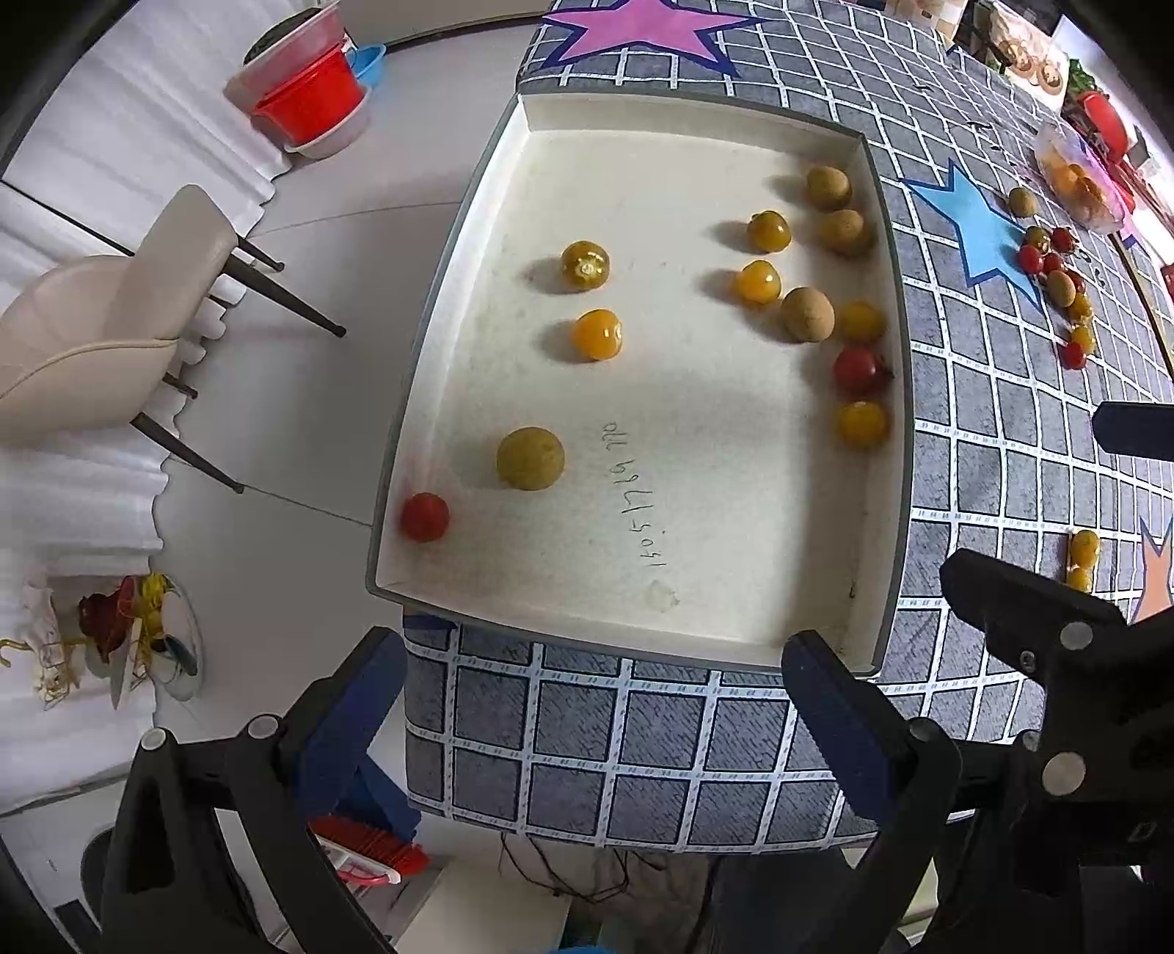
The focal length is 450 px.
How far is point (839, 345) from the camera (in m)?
0.184
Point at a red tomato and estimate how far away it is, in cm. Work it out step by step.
Position in the image: (425, 511)
Edges: (424, 492), (424, 541)
Size in the image = 541 − 492 = 49 px
Real size ≈ 2.1 cm
Distance from the camera = focal length × real size / size in the image = 450 × 2.1 / 49 = 19.3 cm
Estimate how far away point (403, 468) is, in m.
0.180
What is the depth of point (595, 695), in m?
0.187
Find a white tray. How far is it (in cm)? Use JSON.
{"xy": [776, 531], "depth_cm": 18.1}
